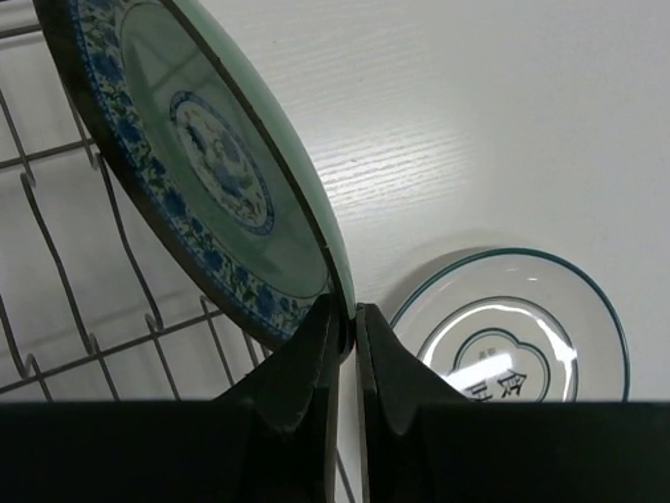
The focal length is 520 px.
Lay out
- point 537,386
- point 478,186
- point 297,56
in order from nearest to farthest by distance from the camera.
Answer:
point 297,56
point 478,186
point 537,386

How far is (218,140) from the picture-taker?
0.584ft

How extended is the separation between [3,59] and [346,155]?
19.5 cm

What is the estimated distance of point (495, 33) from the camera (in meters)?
0.344

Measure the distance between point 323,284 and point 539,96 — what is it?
26.4 centimetres

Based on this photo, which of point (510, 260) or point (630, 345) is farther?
point (630, 345)

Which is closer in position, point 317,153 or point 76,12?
point 76,12

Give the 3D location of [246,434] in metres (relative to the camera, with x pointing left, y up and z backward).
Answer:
(0.007, -0.014, -0.041)

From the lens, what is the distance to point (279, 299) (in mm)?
199

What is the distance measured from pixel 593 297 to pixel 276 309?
275mm

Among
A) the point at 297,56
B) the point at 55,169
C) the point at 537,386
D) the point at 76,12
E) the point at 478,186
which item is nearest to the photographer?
the point at 76,12

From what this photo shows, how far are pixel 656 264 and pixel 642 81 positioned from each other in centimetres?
13.9

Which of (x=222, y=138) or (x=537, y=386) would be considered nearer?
(x=222, y=138)

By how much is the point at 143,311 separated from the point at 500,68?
27.7cm

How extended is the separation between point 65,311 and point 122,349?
3.8 cm

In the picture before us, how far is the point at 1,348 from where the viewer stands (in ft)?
0.950

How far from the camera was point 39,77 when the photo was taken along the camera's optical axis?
28.4 centimetres

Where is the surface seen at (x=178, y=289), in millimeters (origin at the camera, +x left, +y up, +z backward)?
(92, -22, -309)

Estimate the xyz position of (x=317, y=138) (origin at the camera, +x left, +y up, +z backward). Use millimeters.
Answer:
(11, 70, -322)

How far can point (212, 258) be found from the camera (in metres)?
0.219

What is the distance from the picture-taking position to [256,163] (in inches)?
6.63

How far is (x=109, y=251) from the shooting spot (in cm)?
29.9

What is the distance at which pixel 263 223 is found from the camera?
18.6cm
